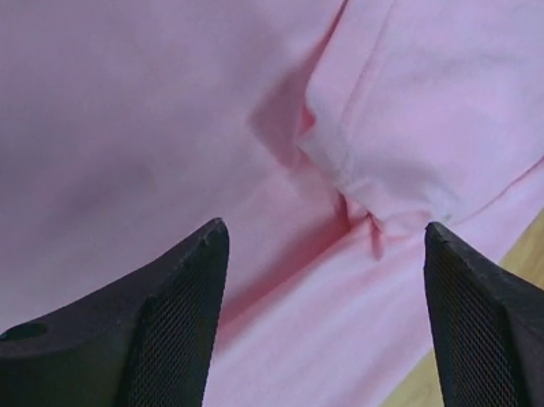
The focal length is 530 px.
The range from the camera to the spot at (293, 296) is 8 in.
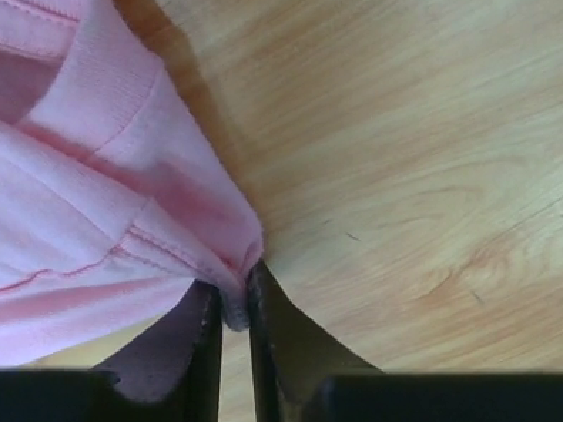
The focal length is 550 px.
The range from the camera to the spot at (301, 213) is 5 in.
